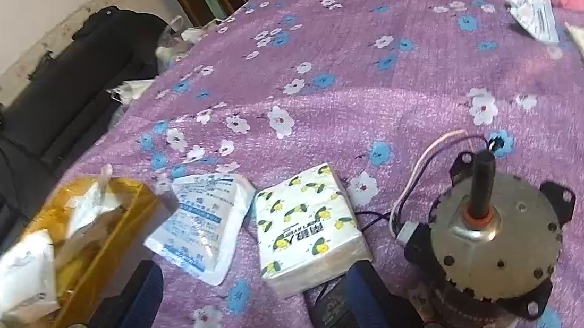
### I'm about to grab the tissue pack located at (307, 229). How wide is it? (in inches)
I'd put it at 2.1 in.

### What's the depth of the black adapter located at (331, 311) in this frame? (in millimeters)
Around 145 mm.

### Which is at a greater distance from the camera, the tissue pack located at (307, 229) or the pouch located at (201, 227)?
The pouch is the farther one.

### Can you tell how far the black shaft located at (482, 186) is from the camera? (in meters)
The black shaft located at (482, 186) sits about 0.087 m away.

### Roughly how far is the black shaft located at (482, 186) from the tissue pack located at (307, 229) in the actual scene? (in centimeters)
Close to 9.3 cm.

